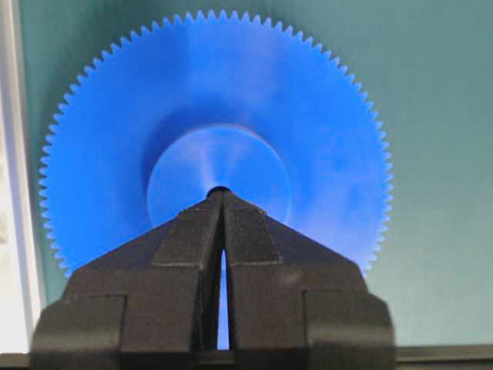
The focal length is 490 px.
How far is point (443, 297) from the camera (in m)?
0.25
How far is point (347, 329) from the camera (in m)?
0.08
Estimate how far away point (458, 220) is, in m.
0.25
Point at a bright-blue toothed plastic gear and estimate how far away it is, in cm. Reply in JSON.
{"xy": [202, 103], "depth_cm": 21.8}
